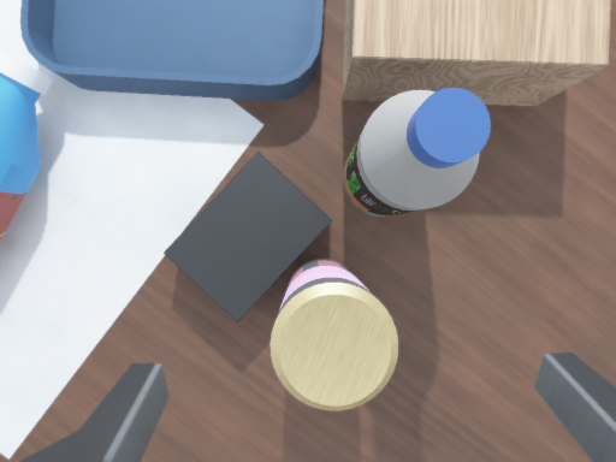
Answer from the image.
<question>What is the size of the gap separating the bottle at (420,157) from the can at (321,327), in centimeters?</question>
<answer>4.4 cm.</answer>
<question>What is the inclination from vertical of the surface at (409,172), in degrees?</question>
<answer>34 deg.</answer>
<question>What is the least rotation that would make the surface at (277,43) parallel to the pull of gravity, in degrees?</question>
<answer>90 deg.</answer>
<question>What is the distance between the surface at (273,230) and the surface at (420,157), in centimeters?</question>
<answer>12.2 cm.</answer>
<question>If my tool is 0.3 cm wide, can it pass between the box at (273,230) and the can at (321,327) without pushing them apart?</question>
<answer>Yes.</answer>
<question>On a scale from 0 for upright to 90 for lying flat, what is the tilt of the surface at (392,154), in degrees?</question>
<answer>34 deg.</answer>
